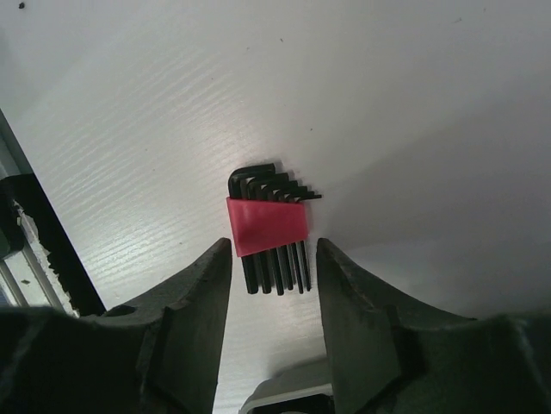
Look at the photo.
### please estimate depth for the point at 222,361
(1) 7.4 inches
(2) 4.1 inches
1

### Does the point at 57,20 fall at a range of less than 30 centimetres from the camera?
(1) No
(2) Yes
2

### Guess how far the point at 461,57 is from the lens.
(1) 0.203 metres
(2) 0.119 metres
2

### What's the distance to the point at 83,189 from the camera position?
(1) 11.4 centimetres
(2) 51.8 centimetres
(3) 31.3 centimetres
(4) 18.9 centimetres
4

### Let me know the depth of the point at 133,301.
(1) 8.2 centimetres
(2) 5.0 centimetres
1

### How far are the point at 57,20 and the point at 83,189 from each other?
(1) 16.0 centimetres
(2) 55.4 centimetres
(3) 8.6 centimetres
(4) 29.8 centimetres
3

